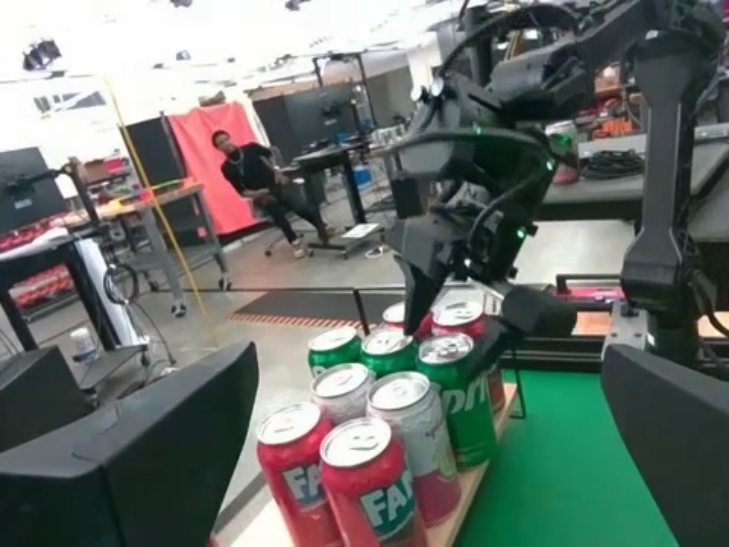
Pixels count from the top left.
Query: To reach the red can near column 293, row 430 starting at the green can near column 445, row 357, which would be the wrong way to move in the image, right or left? Answer in JSON.
Result: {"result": "right"}
Query: Shove the green can near column 445, row 357 away from the red can near column 293, row 430: does it go right or left in this picture? Answer in JSON.
Result: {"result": "right"}
